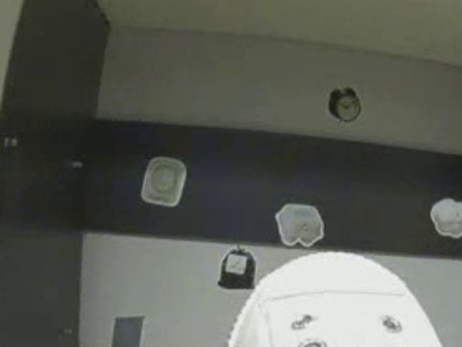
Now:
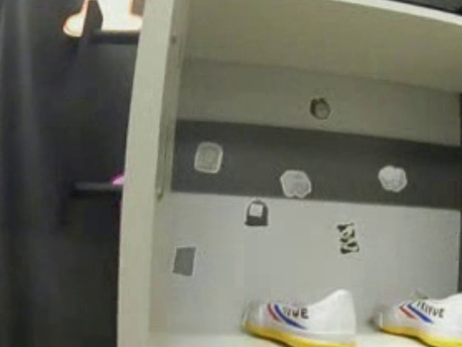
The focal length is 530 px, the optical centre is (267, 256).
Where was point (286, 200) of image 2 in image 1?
[283, 249]
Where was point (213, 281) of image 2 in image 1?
out of view
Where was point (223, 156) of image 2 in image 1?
[187, 180]
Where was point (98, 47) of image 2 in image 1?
hidden
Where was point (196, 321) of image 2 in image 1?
out of view
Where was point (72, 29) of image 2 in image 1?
out of view
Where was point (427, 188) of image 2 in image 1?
out of view
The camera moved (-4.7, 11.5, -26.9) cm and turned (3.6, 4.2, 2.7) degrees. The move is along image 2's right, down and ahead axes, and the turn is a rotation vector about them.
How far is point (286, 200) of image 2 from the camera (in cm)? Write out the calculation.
In image 1: (283, 249)
Lens distortion: too large to triangulate
Depth ~ 74.8 cm
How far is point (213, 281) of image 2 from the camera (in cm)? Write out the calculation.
In image 1: out of view, so can't triangulate
Depth ~ 73.8 cm
